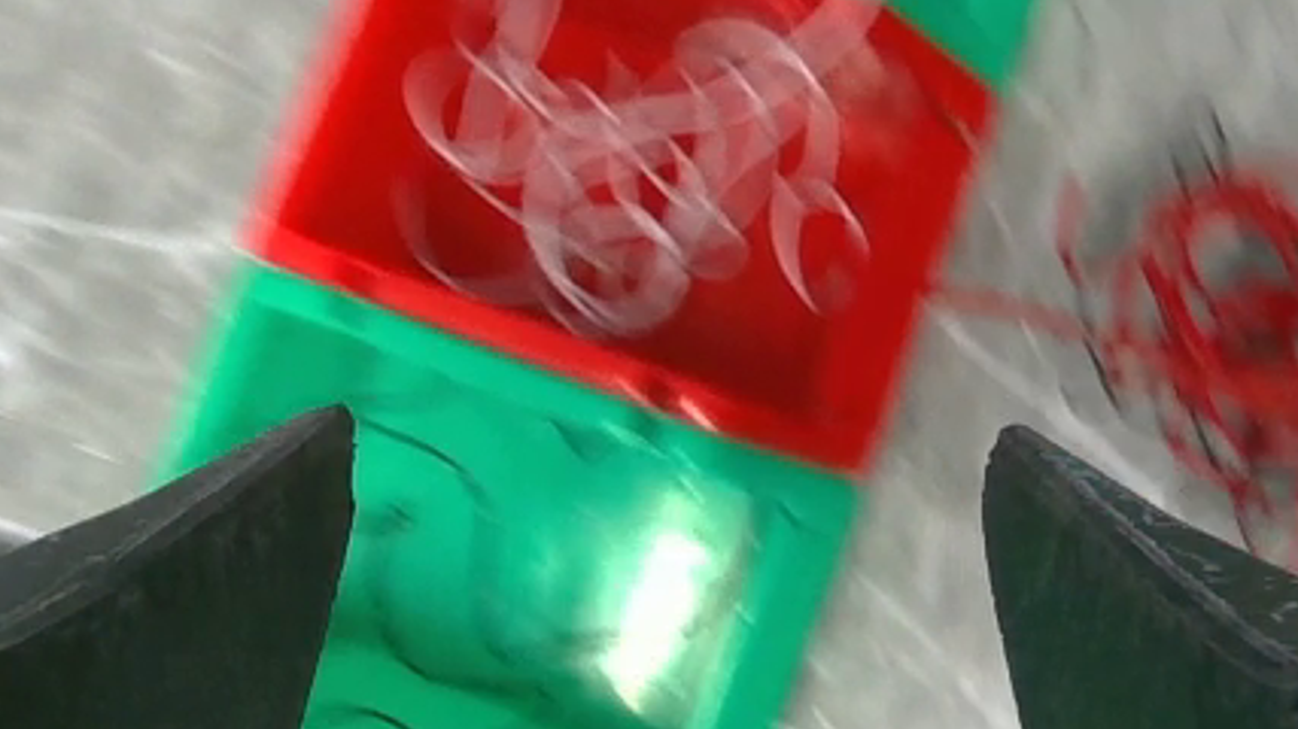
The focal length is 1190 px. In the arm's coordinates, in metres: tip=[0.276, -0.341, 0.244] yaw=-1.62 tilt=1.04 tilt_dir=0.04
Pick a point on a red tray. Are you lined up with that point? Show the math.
Red tray: pixel (782, 375)
Spot straight below the gripper: (790, 469)
Offset right in the image ≈ -0.007 m
Offset up in the image ≈ 0.031 m
Image right, in the arm's axes = (cos(yaw), sin(yaw)) = (cos(-1.62), sin(-1.62)) = (-0.049, -0.999)
Image up, in the arm's axes = (-sin(yaw), cos(yaw)) = (0.999, -0.049)
Move = offset right × image right + offset up × image up = -0.007 × (-0.049, -0.999) + 0.031 × (0.999, -0.049) = (0.031, 0.005) m
Goal = tip + move = (0.276, -0.341) + (0.031, 0.005) = (0.307, -0.336) m
Distance to move = √(0.031² + 0.005²) = 0.031 m
Lined up (within 0.02 m)? 0.031 ≥ 0.02, so no
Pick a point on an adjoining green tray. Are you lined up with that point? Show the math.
Adjoining green tray: pixel (585, 584)
Spot straight below the gripper: (790, 469)
Offset right in the image ≈ -0.069 m
Offset up in the image ≈ -0.035 m
Image right, in the arm's axes = (cos(yaw), sin(yaw)) = (cos(-1.62), sin(-1.62)) = (-0.049, -0.999)
Image up, in the arm's axes = (-sin(yaw), cos(yaw)) = (0.999, -0.049)
Move = offset right × image right + offset up × image up = -0.069 × (-0.049, -0.999) + (-0.035) × (0.999, -0.049) = (-0.032, 0.071) m
Goal = tip + move = (0.276, -0.341) + (-0.032, 0.071) = (0.244, -0.270) m
Distance to move = √((-0.032)² + 0.071²) = 0.078 m
Lined up (within 0.02 m)? 0.078 ≥ 0.02, so no
